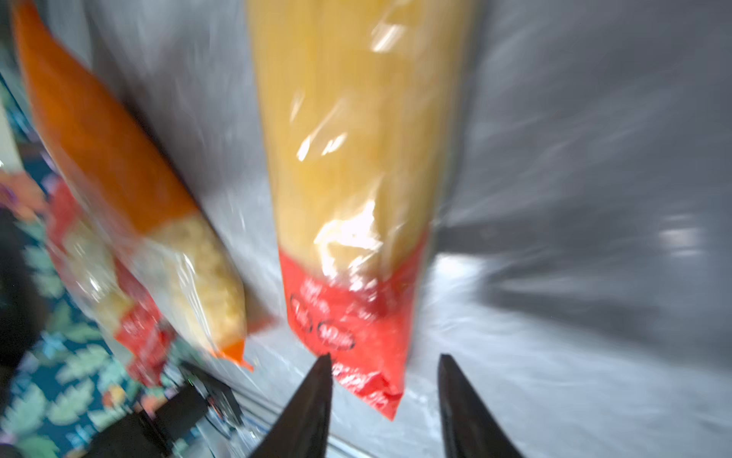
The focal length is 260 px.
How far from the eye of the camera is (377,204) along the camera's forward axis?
83 millimetres

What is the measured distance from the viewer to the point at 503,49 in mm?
75

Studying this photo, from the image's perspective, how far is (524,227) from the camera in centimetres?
8.9

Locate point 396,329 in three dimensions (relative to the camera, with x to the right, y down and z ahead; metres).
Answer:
(0.006, 0.044, 0.109)

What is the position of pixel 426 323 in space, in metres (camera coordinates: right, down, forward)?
(0.022, 0.049, 0.129)

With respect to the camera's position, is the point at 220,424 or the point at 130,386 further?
the point at 130,386

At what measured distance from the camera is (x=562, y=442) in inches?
4.44

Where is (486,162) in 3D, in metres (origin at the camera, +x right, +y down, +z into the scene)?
(0.036, -0.019, 0.088)

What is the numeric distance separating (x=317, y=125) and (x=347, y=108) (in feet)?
0.039

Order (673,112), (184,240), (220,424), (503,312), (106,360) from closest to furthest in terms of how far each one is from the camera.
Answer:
(673,112) < (503,312) < (184,240) < (220,424) < (106,360)

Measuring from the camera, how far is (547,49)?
0.070m

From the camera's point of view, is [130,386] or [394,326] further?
[130,386]

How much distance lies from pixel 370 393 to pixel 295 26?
0.149 meters

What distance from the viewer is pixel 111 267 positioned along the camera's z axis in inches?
11.83

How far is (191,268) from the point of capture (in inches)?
7.92

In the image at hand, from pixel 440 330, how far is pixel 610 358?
63 mm

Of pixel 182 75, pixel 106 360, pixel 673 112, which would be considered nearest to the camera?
pixel 673 112

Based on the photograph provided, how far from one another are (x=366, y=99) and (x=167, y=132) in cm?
21.1

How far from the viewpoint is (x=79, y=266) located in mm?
324

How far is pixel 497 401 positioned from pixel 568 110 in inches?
4.82

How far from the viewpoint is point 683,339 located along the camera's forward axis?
0.252ft

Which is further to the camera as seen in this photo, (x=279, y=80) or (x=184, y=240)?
(x=184, y=240)

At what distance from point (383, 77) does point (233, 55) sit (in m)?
0.111
